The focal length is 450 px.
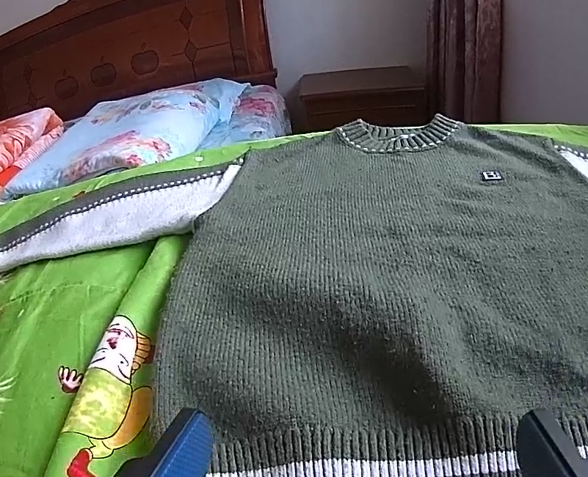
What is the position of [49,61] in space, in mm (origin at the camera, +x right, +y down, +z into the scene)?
(-1175, -854, 1796)

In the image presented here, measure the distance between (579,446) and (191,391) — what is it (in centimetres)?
23.6

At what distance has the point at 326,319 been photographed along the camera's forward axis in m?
0.303

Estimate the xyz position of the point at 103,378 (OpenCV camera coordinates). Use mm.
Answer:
(-136, 93, 286)

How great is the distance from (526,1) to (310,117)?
89.6 centimetres

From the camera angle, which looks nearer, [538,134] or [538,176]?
[538,176]

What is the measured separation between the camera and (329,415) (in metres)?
0.239

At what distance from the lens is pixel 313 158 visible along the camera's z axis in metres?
0.542

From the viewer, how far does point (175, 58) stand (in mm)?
1797

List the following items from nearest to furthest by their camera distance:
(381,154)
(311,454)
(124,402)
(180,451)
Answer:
(180,451)
(311,454)
(124,402)
(381,154)

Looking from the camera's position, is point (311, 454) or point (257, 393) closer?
point (311, 454)

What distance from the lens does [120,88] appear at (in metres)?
1.849

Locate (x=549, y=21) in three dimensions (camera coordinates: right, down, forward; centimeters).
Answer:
(70.1, -65.8, 104.5)

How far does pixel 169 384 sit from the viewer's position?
0.279 meters

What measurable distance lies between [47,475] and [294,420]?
160 millimetres

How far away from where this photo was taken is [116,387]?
28.8 centimetres

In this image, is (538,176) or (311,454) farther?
(538,176)

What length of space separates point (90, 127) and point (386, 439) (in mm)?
1353

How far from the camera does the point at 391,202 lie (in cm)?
43.3

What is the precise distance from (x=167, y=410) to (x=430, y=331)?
0.170m

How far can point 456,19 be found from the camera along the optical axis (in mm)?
1422

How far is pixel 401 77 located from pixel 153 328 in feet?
5.461

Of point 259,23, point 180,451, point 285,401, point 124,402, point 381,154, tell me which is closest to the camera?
point 180,451
